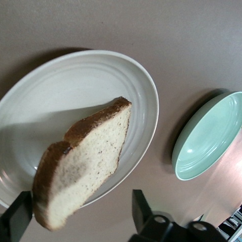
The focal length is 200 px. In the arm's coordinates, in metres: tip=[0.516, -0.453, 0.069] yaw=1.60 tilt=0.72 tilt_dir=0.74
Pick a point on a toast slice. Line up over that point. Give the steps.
Toast slice: pixel (84, 161)
Going straight down, the gripper lands at: (76, 186)
Gap right in the picture ≈ 0.012 m
Gap up in the picture ≈ 0.021 m
Picture right, in the arm's axes = (cos(yaw), sin(yaw)) = (cos(1.60), sin(1.60)) = (-0.029, 1.000)
Picture up, in the arm's axes = (-sin(yaw), cos(yaw)) = (-1.000, -0.029)
Move = gap right × picture right + gap up × picture up = 0.012 × (-0.029, 1.000) + 0.021 × (-1.000, -0.029) = (-0.021, 0.011) m
Goal = tip + move = (0.516, -0.453) + (-0.021, 0.011) = (0.495, -0.442) m
Length of the move = √((-0.021)² + 0.011²) = 0.024 m
Lined up before moving (within 0.02 m)? 0.024 ≥ 0.02, so no
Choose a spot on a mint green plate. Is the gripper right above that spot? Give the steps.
Mint green plate: pixel (212, 135)
Going straight down, the gripper lands at: (76, 186)
Gap right in the picture ≈ 0.334 m
Gap up in the picture ≈ -0.116 m (measured in the arm's xy plane; from this camera angle, the point appears above the landing spot)
Picture right, in the arm's axes = (cos(yaw), sin(yaw)) = (cos(1.60), sin(1.60)) = (-0.029, 1.000)
Picture up, in the arm's axes = (-sin(yaw), cos(yaw)) = (-1.000, -0.029)
Move = gap right × picture right + gap up × picture up = 0.334 × (-0.029, 1.000) + (-0.116) × (-1.000, -0.029) = (0.106, 0.337) m
Goal = tip + move = (0.516, -0.453) + (0.106, 0.337) = (0.622, -0.116) m
Length of the move = √(0.106² + 0.337²) = 0.353 m
Lined up (within 0.02 m)? 0.353 ≥ 0.02, so no
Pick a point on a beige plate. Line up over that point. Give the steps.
Beige plate: pixel (59, 90)
Going straight down, the gripper lands at: (76, 186)
Gap right in the picture ≈ 0.014 m (measured in the arm's xy plane; from this camera angle, the point appears left of the landing spot)
Gap up in the picture ≈ 0.066 m
Picture right, in the arm's axes = (cos(yaw), sin(yaw)) = (cos(1.60), sin(1.60)) = (-0.029, 1.000)
Picture up, in the arm's axes = (-sin(yaw), cos(yaw)) = (-1.000, -0.029)
Move = gap right × picture right + gap up × picture up = 0.014 × (-0.029, 1.000) + 0.066 × (-1.000, -0.029) = (-0.066, 0.012) m
Goal = tip + move = (0.516, -0.453) + (-0.066, 0.012) = (0.450, -0.441) m
Length of the move = √((-0.066)² + 0.012²) = 0.067 m
Lined up before moving (within 0.02 m)? 0.067 ≥ 0.02, so no
